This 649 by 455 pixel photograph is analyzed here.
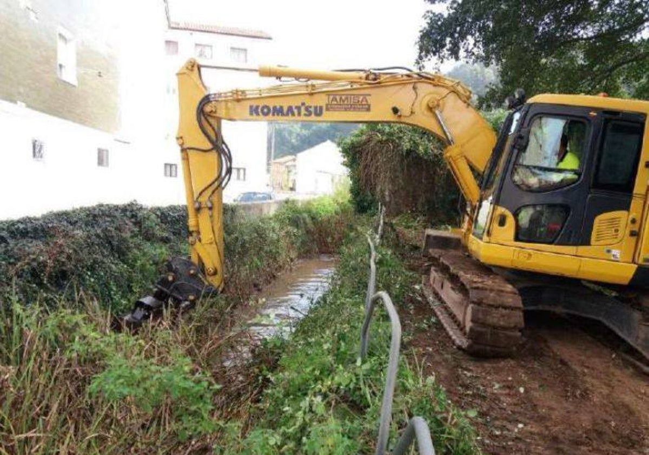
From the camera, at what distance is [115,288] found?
23.4 ft

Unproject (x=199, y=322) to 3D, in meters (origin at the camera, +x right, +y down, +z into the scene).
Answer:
(-1.42, 1.08, 5.62)

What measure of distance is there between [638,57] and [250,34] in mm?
23094

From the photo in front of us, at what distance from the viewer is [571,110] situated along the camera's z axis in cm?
498

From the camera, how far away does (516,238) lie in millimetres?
5109

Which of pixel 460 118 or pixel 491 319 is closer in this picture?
pixel 491 319

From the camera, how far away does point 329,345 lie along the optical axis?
4168mm

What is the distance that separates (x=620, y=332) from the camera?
500 centimetres

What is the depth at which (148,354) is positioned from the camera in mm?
4594

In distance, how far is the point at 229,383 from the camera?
16.2ft

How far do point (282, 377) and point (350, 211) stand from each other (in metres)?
13.9

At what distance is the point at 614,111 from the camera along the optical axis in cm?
495

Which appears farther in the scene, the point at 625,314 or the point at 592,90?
the point at 592,90

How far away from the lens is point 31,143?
352 inches

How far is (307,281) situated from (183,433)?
7.88m

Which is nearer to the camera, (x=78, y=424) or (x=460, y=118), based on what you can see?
(x=78, y=424)

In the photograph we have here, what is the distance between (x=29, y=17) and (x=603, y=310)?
11.5m

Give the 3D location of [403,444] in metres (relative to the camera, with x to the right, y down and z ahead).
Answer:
(0.28, 0.77, 1.76)

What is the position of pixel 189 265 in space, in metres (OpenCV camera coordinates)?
(-1.73, 0.48, 6.32)

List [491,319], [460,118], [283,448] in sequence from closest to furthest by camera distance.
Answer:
1. [283,448]
2. [491,319]
3. [460,118]

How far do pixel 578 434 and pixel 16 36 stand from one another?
1133 cm

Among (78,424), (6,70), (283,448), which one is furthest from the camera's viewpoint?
(6,70)

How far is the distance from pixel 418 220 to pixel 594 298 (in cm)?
727
